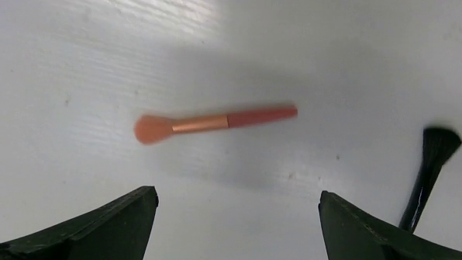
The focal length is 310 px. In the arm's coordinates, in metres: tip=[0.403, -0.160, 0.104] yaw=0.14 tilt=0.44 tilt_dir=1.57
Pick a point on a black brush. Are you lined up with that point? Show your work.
Black brush: at (442, 141)
Where the gripper would land: (232, 132)
Gap right in the picture: about 0.160 m
Gap up in the picture: about -0.005 m
Picture right, in the arm's axes = (cos(yaw), sin(yaw)) = (cos(0.14), sin(0.14)) = (0.990, 0.140)
Picture up, in the arm's axes = (-sin(yaw), cos(yaw)) = (-0.140, 0.990)
Move = gap right * picture right + gap up * picture up = 0.160 * (0.990, 0.140) + (-0.005) * (-0.140, 0.990) = (0.159, 0.017) m
Target = tip + move = (0.403, -0.160) + (0.159, 0.017) = (0.562, -0.143) m
Distance to move = sqrt(0.159^2 + 0.017^2) = 0.160 m
Lined up (within 0.02 m)? 0.160 >= 0.02, so no
